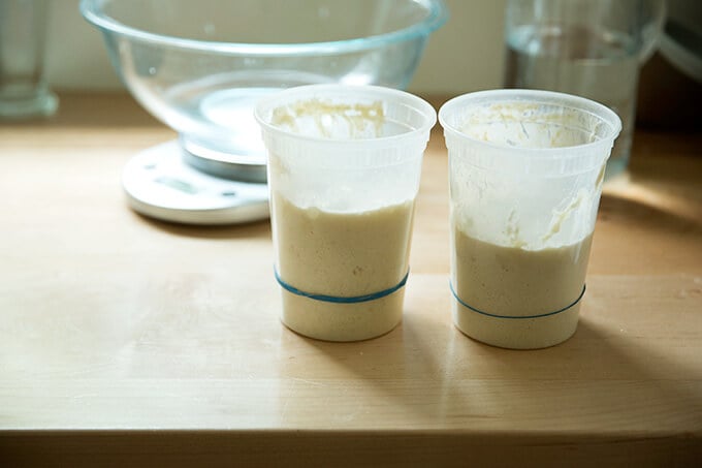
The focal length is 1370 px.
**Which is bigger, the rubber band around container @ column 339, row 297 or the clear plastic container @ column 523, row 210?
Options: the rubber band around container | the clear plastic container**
the clear plastic container

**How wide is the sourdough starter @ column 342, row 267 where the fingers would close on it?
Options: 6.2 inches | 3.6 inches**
3.6 inches

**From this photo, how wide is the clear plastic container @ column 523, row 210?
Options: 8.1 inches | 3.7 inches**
3.7 inches

